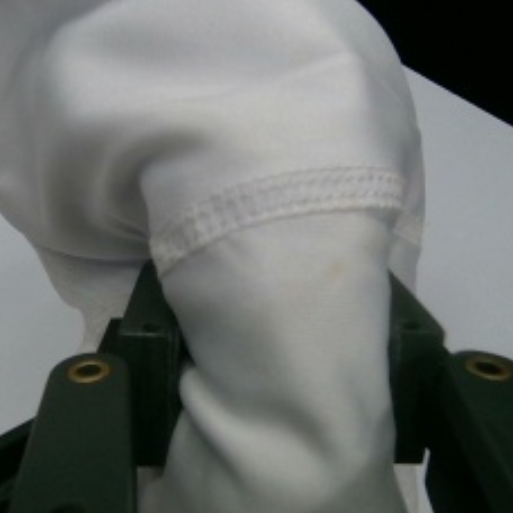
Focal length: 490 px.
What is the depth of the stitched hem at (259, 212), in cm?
7.6
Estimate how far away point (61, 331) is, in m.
0.24
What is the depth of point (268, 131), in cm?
7.3
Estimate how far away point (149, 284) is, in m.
0.09
